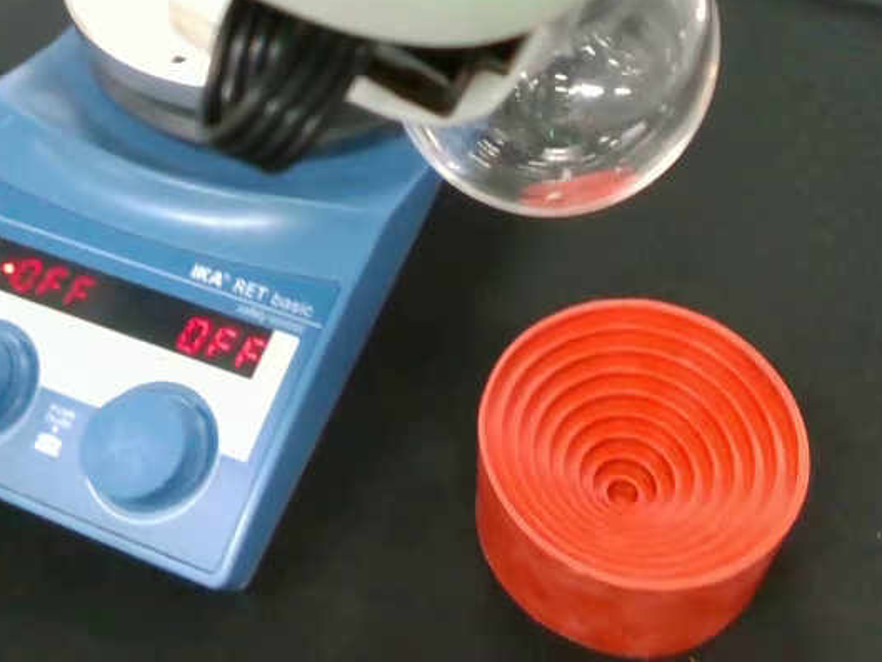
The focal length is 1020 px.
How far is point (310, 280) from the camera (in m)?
0.32
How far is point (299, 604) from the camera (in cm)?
31.3
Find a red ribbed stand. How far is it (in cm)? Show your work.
Location: (644, 471)
Opposite edges: (543, 624), (715, 320)
Span in pixels = sqrt((715 - 543)^2 + (624 - 320)^2) = 349 px
True span ≈ 10.6 cm
Depth = focal length * true span / span in pixels = 1020 * 10.6 / 349 = 31.0 cm
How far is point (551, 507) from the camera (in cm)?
29.8
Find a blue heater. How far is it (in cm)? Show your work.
Location: (147, 364)
Opposite edges: (38, 514), (194, 149)
Span in pixels = sqrt((194 - 38)^2 + (514 - 149)^2) = 397 px
True span ≈ 12.7 cm
Depth = focal length * true span / span in pixels = 1020 * 12.7 / 397 = 32.6 cm
